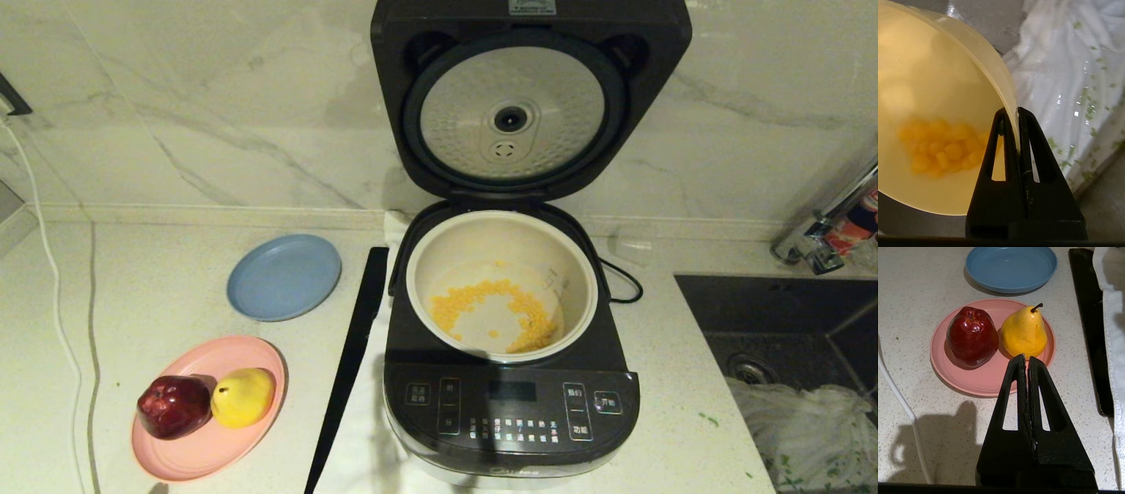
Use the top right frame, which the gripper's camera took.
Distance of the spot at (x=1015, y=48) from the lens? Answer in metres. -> Around 0.359 metres.
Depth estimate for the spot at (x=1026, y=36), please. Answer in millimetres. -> It's roughly 344 millimetres from the lens.
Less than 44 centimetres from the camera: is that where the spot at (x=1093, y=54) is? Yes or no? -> yes
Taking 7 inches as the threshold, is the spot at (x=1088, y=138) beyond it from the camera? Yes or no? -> yes
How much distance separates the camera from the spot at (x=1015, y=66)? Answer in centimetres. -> The camera is 37.0 centimetres from the spot at (x=1015, y=66).
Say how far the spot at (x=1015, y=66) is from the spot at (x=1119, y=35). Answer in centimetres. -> Somewhere around 15.6 centimetres.
